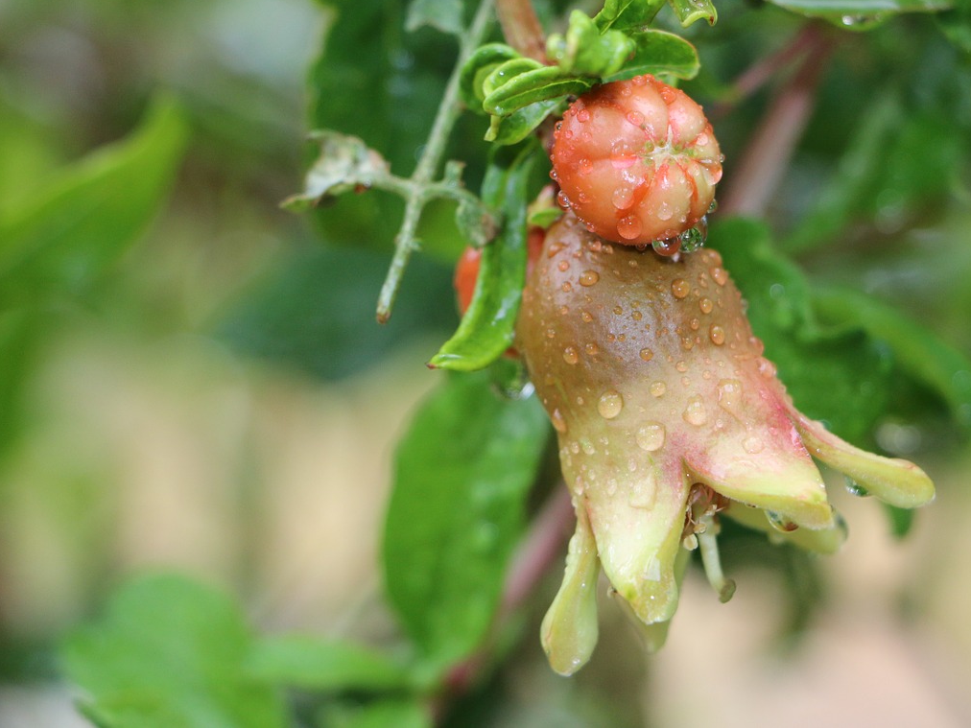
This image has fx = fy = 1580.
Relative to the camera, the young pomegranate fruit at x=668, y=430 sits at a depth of 133 mm.
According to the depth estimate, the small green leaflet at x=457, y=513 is 178 mm from the camera.
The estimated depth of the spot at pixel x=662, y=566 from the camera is 129 mm.
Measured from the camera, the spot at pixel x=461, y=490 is 177 mm away.
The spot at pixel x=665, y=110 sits 130 mm from the camera.
